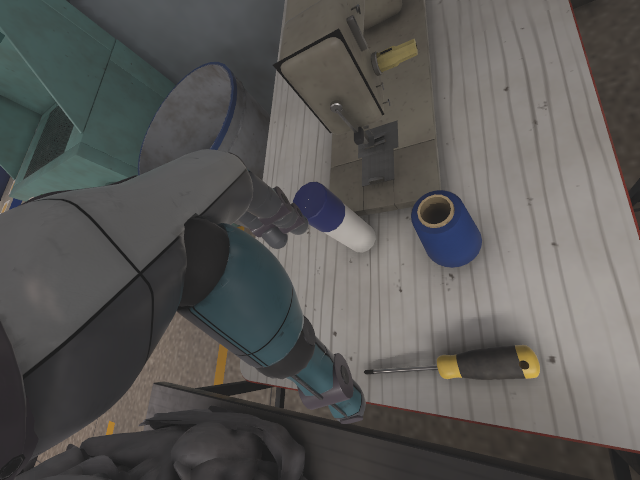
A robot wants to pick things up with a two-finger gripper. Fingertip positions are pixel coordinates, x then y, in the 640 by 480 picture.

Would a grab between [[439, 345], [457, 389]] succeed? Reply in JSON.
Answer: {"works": true}

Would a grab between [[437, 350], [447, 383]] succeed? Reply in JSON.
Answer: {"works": true}

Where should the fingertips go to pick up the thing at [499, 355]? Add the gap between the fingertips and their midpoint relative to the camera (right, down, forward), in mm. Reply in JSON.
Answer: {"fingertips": [[455, 345], [465, 386]], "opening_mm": 46, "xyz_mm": [169, 151, 347]}

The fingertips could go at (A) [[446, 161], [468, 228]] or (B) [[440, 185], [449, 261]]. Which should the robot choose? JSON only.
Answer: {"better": "B", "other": "finger_hits_object"}

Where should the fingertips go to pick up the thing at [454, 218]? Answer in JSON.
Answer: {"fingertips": [[410, 239], [477, 209]]}

